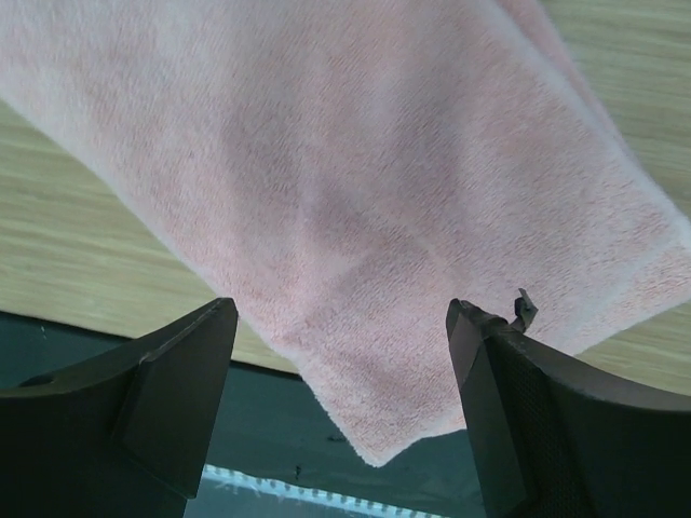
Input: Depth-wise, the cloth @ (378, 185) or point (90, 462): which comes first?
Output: Point (90, 462)
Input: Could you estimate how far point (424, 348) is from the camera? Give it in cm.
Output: 21.5 centimetres
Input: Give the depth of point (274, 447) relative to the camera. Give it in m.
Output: 0.300 metres
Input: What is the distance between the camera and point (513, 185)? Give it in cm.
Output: 18.2 centimetres
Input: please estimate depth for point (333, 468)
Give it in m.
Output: 0.302 metres
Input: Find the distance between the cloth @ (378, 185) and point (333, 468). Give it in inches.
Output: 8.6 inches
